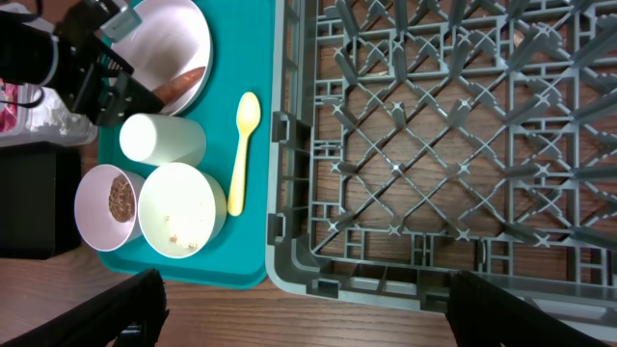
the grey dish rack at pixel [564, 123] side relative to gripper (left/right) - Right
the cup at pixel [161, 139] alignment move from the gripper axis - Left: 17.0 cm; down: 4.5 cm
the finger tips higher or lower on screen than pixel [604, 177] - Lower
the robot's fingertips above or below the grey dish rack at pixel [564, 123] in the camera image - Below
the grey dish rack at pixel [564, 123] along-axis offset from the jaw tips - 21.5 cm
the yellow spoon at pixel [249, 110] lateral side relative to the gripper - Left
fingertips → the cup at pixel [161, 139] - 32.5 cm
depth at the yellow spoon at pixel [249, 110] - 40.2 cm
